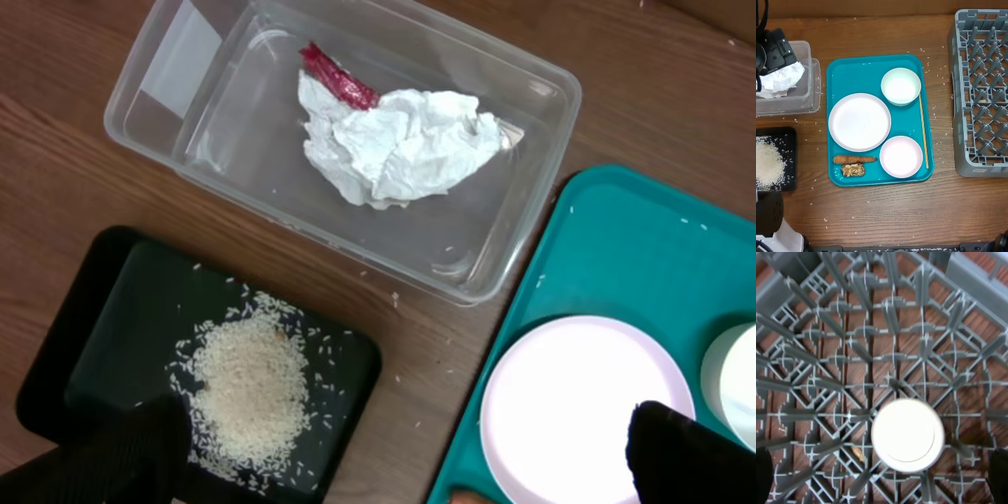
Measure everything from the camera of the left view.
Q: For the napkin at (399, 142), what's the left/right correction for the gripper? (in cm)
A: I'd say 1.1 cm left.
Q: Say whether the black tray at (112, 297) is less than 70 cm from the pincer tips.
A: Yes
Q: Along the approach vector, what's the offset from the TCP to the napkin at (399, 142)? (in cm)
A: 32.1 cm ahead.
